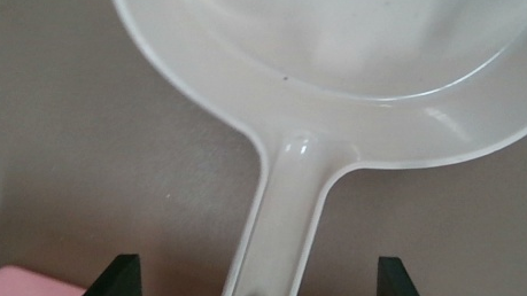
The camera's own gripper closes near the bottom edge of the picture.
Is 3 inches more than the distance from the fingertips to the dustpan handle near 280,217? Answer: yes
